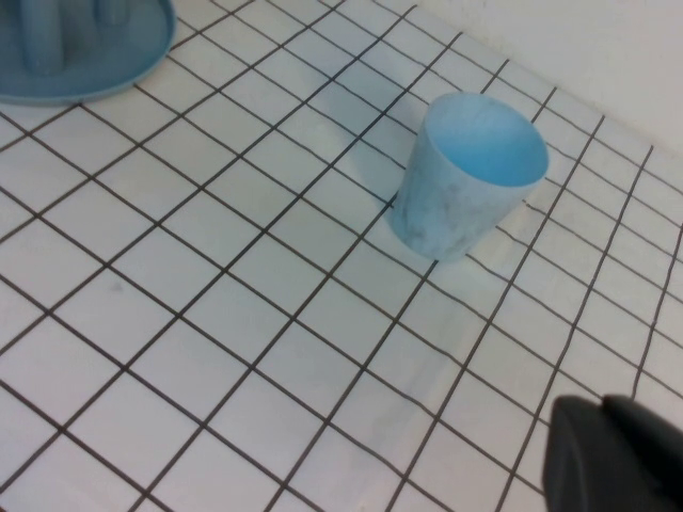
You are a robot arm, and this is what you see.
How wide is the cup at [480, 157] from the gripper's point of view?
69mm.
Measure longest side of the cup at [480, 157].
103mm.
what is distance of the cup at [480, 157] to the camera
417mm.
